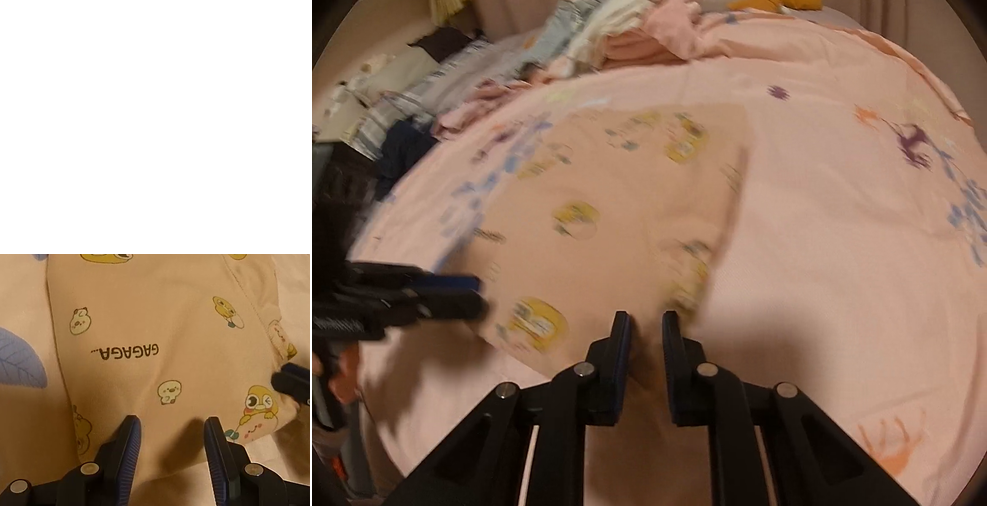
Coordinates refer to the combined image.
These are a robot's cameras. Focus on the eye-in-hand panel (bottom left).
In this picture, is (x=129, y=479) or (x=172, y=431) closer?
(x=129, y=479)

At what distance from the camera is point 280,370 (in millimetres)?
172

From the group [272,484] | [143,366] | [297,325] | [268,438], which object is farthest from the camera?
[297,325]

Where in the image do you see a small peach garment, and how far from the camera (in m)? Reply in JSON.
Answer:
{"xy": [160, 311], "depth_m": 0.127}

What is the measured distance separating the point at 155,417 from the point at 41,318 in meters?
0.09

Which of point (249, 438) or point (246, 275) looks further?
point (246, 275)

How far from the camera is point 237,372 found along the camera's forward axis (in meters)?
0.14

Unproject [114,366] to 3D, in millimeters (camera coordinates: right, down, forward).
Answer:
(-19, -6, 111)

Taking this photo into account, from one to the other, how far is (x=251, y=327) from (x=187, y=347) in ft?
0.20

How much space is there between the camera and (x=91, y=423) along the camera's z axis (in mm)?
109

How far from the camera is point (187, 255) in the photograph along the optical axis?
6.28 inches

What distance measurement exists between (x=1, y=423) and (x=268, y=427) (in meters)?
0.16

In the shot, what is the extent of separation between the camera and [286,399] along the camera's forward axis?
16.3 cm

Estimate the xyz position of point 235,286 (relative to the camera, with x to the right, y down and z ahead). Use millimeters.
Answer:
(62, -73, 171)

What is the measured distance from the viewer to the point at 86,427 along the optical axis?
10.9cm

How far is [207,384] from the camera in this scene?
12.9cm

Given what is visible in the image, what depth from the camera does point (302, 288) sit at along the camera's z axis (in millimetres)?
284

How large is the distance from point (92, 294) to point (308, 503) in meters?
0.13
